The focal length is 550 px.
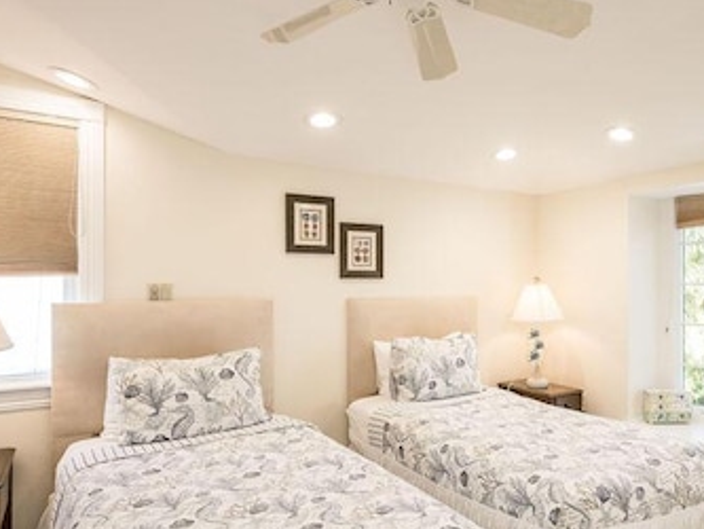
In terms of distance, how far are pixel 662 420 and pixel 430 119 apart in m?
2.71

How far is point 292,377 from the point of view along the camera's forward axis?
12.1ft

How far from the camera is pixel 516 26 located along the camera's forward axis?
6.53ft

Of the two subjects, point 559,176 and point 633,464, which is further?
point 559,176

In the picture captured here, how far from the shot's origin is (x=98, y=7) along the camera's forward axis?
2.22m

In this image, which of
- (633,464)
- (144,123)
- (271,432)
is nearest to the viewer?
(633,464)

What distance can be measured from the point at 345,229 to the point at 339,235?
63 mm

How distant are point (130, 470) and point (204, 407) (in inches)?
19.5

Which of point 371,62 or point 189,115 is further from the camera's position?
point 189,115

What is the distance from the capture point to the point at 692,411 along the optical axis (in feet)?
12.0

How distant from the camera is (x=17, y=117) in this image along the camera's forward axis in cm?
315

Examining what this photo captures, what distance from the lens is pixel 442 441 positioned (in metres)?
2.62

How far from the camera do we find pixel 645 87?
2353 millimetres

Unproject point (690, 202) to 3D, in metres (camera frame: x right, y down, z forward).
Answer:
(2.54, -0.47, 3.75)

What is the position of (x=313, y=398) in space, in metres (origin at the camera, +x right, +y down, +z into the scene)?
(-0.21, 0.88, 3.73)

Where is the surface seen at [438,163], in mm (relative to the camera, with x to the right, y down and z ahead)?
(613, -679, 3740)

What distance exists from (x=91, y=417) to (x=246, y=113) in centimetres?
173

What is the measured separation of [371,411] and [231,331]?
947mm

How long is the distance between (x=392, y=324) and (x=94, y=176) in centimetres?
195

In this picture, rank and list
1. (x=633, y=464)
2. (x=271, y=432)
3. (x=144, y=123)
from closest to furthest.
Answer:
(x=633, y=464)
(x=271, y=432)
(x=144, y=123)

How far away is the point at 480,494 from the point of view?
2.25m

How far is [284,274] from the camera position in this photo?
3709mm

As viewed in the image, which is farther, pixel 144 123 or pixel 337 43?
pixel 144 123
